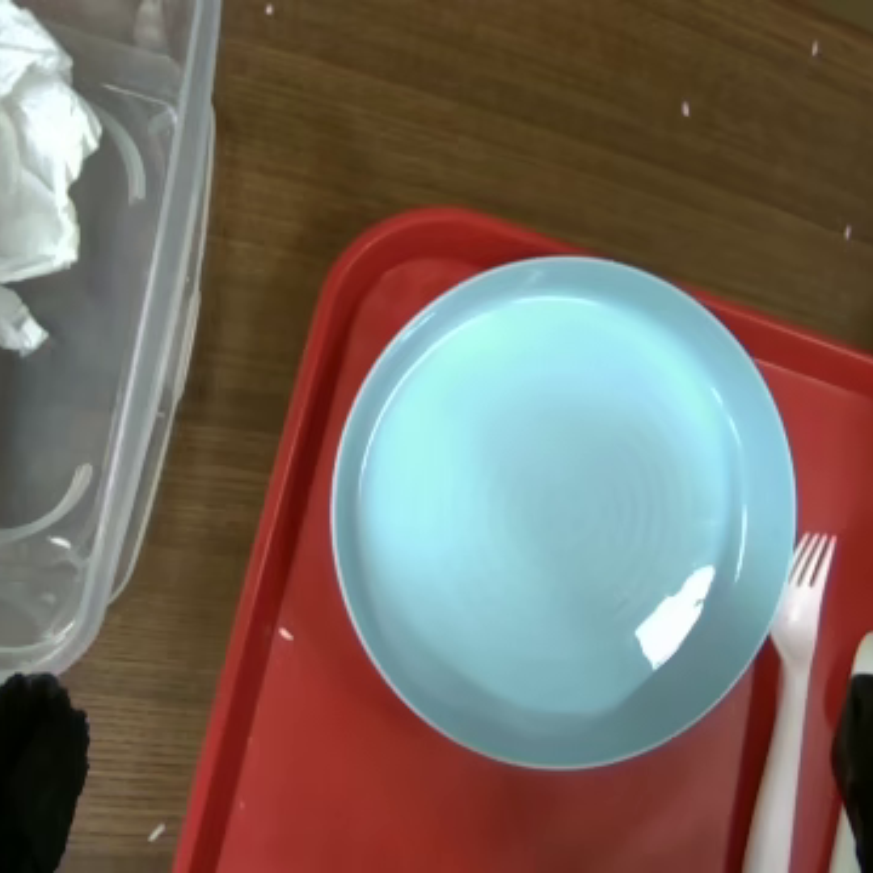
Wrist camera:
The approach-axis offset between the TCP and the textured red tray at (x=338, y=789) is 12.3 cm.
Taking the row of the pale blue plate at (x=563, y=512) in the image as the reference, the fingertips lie below it.
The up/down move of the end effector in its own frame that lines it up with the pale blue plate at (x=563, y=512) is 8.7 cm down.
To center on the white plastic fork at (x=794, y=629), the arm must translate right.
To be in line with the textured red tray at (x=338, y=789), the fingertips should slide 4.2 cm to the left.
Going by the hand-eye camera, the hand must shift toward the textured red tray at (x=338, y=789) down.
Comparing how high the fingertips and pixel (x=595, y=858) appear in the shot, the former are higher.
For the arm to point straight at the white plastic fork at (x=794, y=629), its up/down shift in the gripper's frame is 14.3 cm down.
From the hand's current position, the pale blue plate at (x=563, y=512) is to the right.
